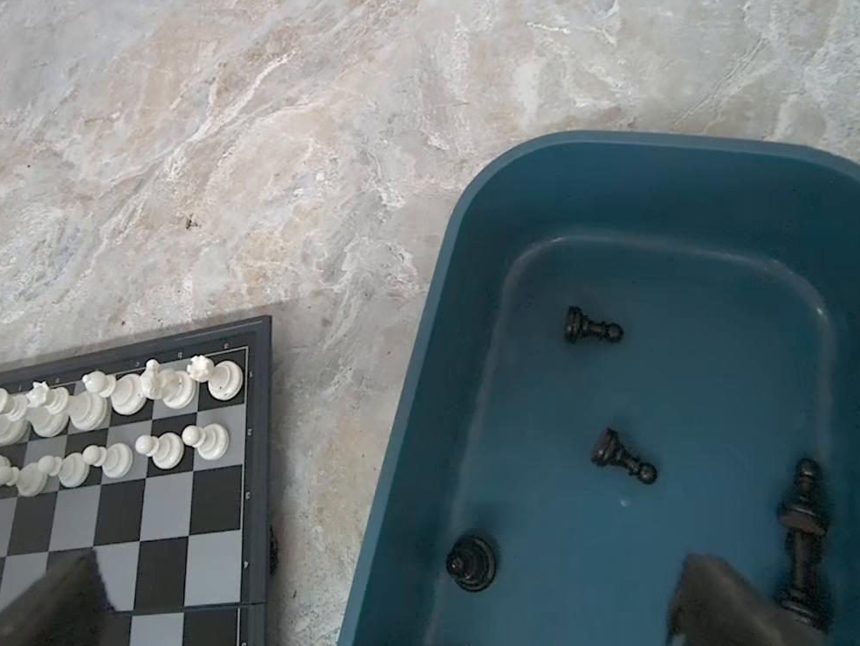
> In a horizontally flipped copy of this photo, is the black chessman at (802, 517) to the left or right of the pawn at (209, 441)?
left
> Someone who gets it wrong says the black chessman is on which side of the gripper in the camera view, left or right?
left
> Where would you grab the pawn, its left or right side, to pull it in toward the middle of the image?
right
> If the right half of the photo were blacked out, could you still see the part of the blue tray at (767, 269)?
no
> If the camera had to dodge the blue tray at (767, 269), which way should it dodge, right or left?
left
